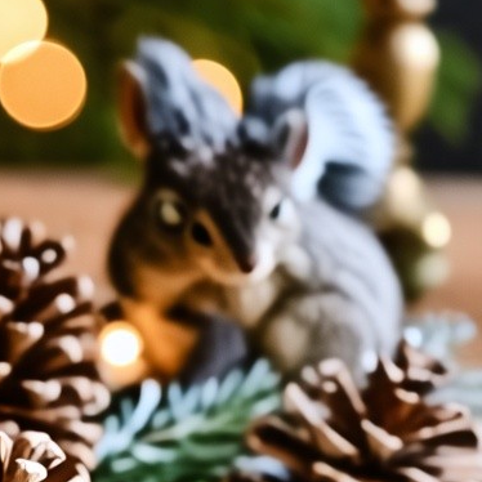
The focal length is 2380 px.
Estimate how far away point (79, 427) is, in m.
0.75
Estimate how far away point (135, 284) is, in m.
0.83
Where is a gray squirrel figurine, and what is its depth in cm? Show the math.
Pixel: (254, 218)
Endpoints: (175, 45), (298, 371)
Span in pixels = sqrt((298 - 175)**2 + (371 - 45)**2) = 348 px
True span ~ 11.9 cm
Distance from the camera = focal length * true span / span in pixels = 2380 * 11.9 / 348 = 81.4 cm
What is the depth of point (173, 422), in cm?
80.7
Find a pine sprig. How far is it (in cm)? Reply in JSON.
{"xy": [173, 463], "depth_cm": 80.1}
